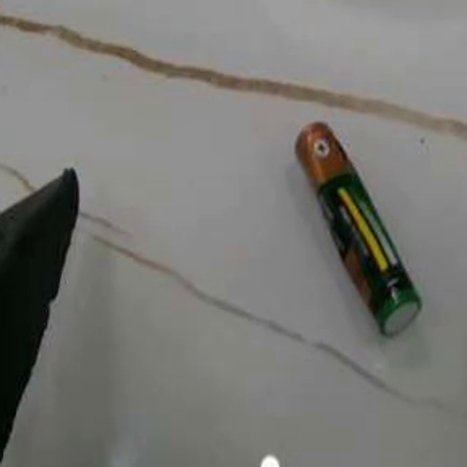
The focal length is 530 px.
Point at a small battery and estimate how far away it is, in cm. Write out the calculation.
Position in the image: (360, 229)
Opposite edges: (332, 239), (379, 216)
Span in the image = √((379 − 332)² + (239 − 216)²) = 52 px
Actual span ≈ 1.1 cm
Depth = focal length × actual span / span in the image = 530 × 1.1 / 52 = 11.2 cm
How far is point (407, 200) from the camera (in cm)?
13.1
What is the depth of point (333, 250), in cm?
12.4
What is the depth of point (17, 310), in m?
0.090
